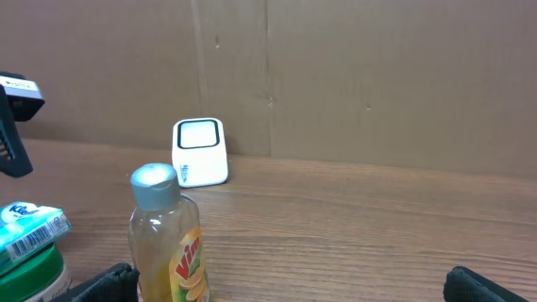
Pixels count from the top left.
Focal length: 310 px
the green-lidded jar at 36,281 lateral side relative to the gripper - Left.
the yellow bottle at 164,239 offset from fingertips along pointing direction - 10.9 centimeters.
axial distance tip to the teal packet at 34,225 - 11.1 centimeters.
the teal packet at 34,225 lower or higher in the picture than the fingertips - Higher.
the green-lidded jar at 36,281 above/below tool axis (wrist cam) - 9.1 centimeters down.
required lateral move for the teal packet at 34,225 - Left.
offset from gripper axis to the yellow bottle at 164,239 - 9.9 centimeters left, 6.9 centimeters down.
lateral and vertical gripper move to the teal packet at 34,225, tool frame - 19.4 centimeters left, 5.8 centimeters down.
